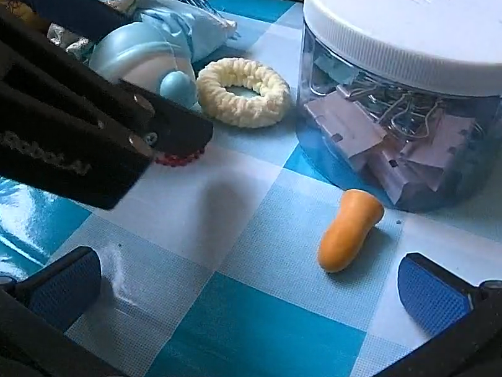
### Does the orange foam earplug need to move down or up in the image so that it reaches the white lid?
Up

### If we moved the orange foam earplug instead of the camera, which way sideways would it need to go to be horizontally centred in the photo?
Left

